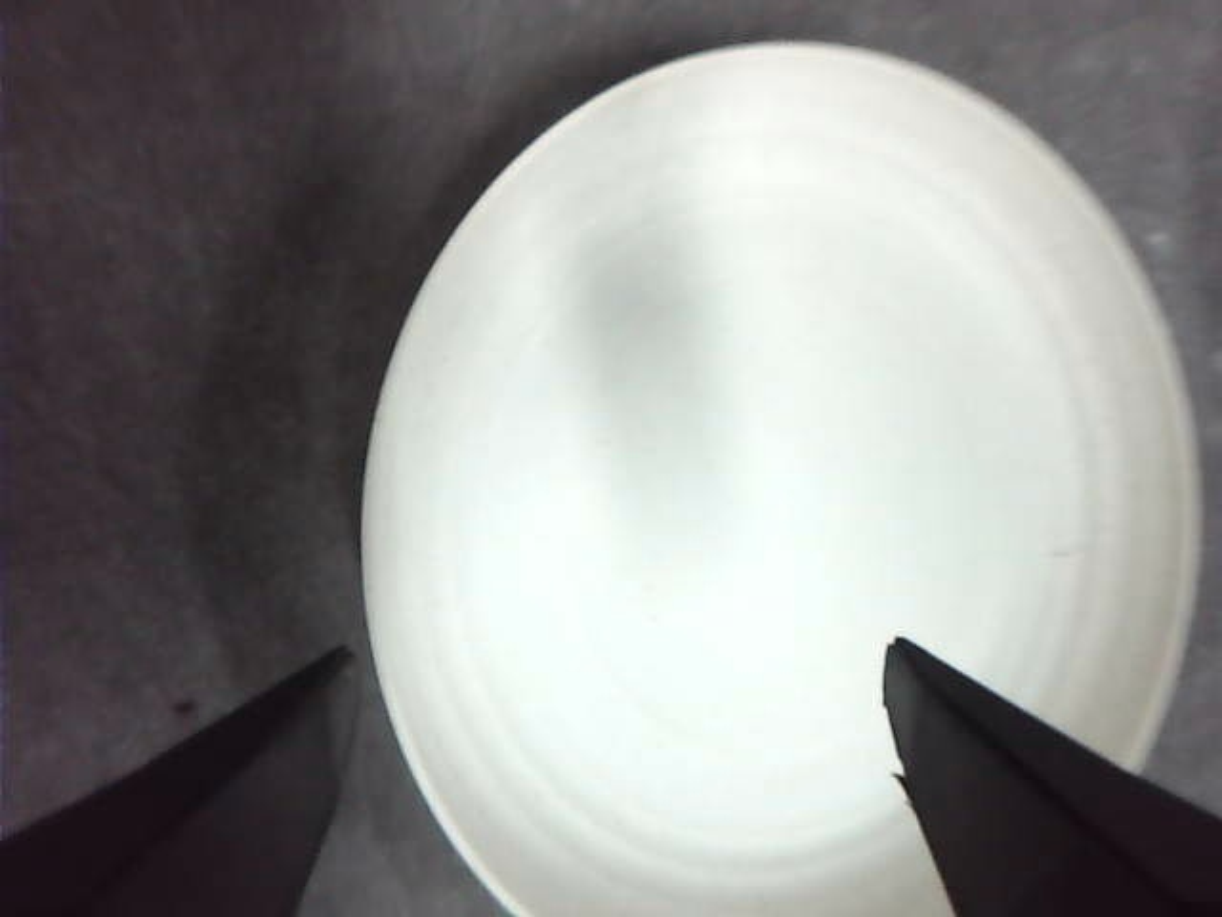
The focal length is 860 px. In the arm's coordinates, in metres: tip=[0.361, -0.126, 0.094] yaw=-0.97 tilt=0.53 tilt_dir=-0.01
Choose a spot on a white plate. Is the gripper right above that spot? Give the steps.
White plate: at (783, 373)
Where the gripper would land: (531, 619)
Error right in the image ≈ 0.060 m
Error up in the image ≈ 0.056 m
Image right, in the arm's axes = (cos(yaw), sin(yaw)) = (cos(-0.97), sin(-0.97)) = (0.565, -0.825)
Image up, in the arm's axes = (-sin(yaw), cos(yaw)) = (0.825, 0.565)
Move = error right × image right + error up × image up = 0.060 × (0.565, -0.825) + 0.056 × (0.825, 0.565) = (0.080, -0.018) m
Target = tip + move = (0.361, -0.126) + (0.080, -0.018) = (0.441, -0.144) m
Distance to move = √(0.080² + (-0.018)²) = 0.082 m
Lined up (within 0.02 m)? 0.082 ≥ 0.02, so no
